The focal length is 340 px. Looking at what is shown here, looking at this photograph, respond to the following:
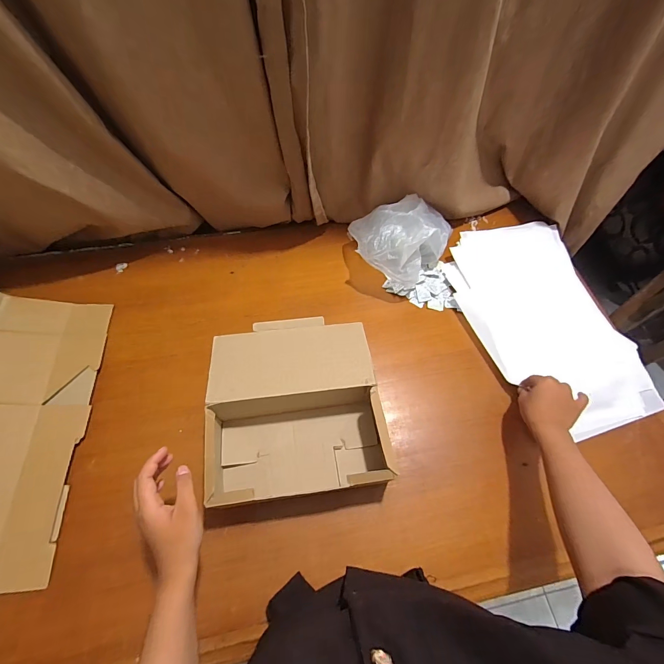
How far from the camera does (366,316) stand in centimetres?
71.2

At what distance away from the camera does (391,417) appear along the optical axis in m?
0.613

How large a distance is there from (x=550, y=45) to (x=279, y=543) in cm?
90.2

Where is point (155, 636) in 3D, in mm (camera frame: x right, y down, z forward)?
(-171, 293, 328)

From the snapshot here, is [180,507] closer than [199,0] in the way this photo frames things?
Yes

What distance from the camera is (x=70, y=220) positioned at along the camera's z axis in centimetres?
65.3

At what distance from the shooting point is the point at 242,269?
2.502ft

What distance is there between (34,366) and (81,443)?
16.9cm

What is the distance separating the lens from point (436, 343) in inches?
26.18

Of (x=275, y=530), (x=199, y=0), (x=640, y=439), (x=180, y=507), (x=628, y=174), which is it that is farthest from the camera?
(x=628, y=174)

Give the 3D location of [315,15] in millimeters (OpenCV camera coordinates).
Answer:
(-21, -407, 438)

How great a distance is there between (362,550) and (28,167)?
0.753 m

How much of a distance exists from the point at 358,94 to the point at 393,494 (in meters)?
0.659

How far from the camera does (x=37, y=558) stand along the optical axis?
19.40 inches

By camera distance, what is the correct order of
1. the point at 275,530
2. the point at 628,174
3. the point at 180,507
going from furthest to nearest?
the point at 628,174, the point at 275,530, the point at 180,507

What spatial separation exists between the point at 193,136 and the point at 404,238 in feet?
1.336

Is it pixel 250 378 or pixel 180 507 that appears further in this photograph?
pixel 250 378

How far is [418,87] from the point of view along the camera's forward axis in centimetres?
51.2

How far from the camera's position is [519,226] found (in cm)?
80.4

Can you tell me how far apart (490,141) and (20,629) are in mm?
1138

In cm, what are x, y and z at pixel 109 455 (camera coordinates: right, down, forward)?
(-37.1, 20.5, 56.6)

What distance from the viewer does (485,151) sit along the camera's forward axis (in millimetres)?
748

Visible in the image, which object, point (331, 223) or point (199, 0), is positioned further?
point (331, 223)
